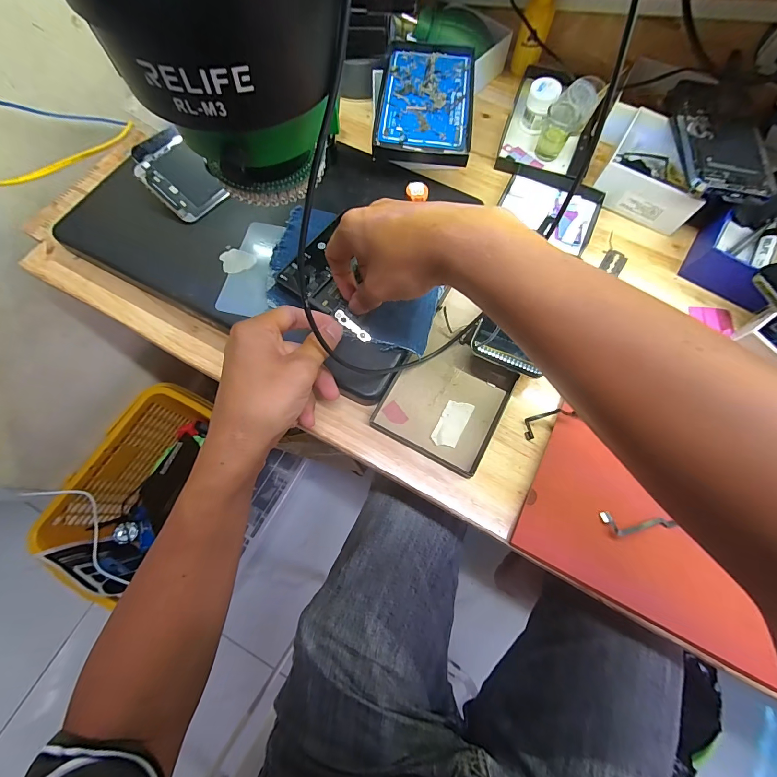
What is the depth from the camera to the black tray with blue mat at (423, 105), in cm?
37.7
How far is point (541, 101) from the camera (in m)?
0.397
